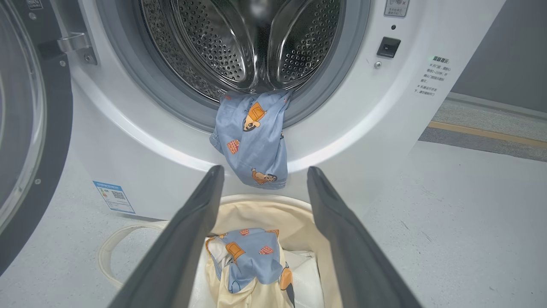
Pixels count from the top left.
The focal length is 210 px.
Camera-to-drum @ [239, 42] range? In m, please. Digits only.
0.551

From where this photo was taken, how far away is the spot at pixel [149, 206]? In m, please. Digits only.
0.493

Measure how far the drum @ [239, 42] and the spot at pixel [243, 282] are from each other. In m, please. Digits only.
0.542

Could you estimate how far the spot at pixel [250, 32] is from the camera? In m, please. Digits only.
0.529

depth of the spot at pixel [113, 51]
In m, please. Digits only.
0.279

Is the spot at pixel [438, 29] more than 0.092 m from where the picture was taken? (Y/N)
Y.

